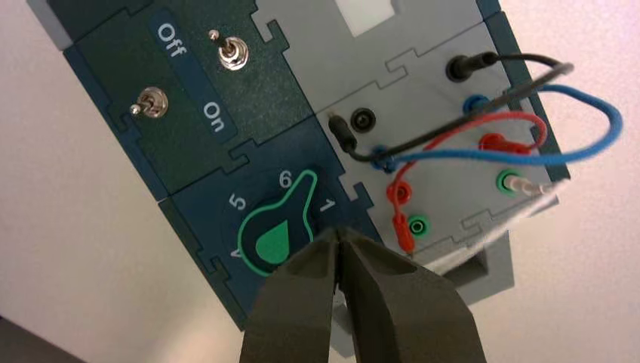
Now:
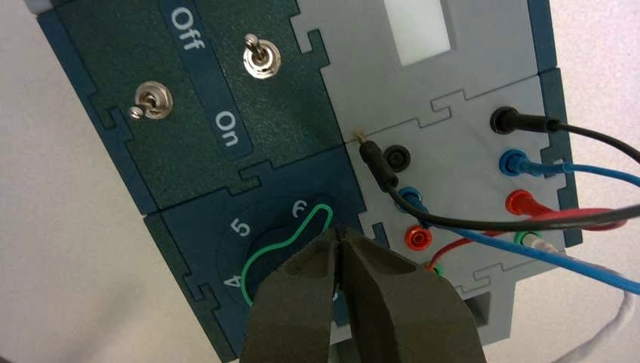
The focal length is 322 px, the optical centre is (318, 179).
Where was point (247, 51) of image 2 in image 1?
[219, 49]
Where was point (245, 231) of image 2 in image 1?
[242, 204]
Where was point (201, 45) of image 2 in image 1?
[183, 51]
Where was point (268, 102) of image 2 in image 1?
[243, 88]
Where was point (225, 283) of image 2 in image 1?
[231, 254]
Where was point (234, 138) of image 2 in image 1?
[220, 124]
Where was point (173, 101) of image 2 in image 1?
[168, 100]
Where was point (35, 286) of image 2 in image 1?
[93, 290]
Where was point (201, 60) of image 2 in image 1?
[185, 63]
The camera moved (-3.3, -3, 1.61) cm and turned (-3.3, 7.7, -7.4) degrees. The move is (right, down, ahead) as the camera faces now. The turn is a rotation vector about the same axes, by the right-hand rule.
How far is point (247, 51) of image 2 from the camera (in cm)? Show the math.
In image 1: (219, 49)
Lens distortion: small
With the camera's turn undone = (219, 49) rotated by (3.3, -7.7, 7.4) degrees = (187, 4)
Shift in x = 187 - 247 = -60 px
Pixels from centre = 187 - 318 = -131 px
Depth = (focal length * move right - pixels from centre * move ahead) / shift = (322 * (-3.3) - (-131) * 1.61) / (-60) = (-1062.6 - (-210.91)) / (-60) = -851.69 / (-60) = 14.2 cm
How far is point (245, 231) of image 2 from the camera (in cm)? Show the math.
In image 1: (242, 204)
Lens distortion: small
With the camera's turn undone = (242, 204) rotated by (3.3, -7.7, 7.4) degrees = (193, 173)
Shift in y = 173 - 231 = -58 px
Pixels from centre = 173 - 179 = -6 px
Depth = (focal length * move down - pixels from centre * move ahead) / shift = (322 * (-3) - (-6) * 1.61) / (-58) = (-966 - (-9.66)) / (-58) = -956.34 / (-58) = 16.5 cm
